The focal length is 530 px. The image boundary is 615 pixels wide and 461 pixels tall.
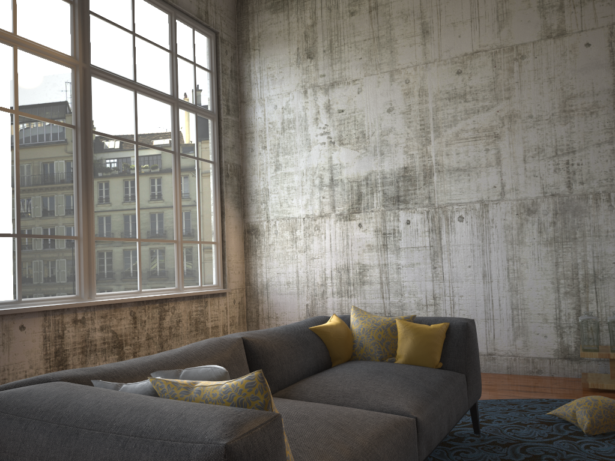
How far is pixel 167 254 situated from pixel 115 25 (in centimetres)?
246

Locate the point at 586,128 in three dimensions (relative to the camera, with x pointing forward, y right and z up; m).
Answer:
(5.38, 2.82, 1.21)

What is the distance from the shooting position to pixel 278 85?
23.1 ft

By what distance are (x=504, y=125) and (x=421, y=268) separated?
1.80m

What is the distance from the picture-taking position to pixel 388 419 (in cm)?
238

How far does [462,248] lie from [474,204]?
1.64 feet

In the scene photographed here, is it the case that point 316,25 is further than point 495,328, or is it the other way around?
point 316,25

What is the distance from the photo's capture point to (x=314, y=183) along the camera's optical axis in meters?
6.78

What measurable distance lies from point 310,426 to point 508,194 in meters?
4.35

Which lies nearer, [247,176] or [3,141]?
[3,141]

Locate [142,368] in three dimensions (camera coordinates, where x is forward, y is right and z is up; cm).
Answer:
(230, -71, -52)

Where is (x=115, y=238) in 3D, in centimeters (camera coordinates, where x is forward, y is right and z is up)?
(535, -193, 10)

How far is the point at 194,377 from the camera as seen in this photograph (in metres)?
1.90

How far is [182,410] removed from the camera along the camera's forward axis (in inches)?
58.5

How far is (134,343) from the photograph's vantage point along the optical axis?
5.42 meters

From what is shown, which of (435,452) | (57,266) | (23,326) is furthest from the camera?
(57,266)

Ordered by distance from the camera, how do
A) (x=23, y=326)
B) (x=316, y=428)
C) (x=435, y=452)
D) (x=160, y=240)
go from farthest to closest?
(x=160, y=240)
(x=23, y=326)
(x=435, y=452)
(x=316, y=428)

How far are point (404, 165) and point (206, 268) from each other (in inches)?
107

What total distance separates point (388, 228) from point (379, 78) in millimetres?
1804

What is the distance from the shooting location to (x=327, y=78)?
6.71m

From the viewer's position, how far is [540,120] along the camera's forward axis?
5.57m

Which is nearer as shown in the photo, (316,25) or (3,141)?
(3,141)

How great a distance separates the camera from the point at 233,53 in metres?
7.27
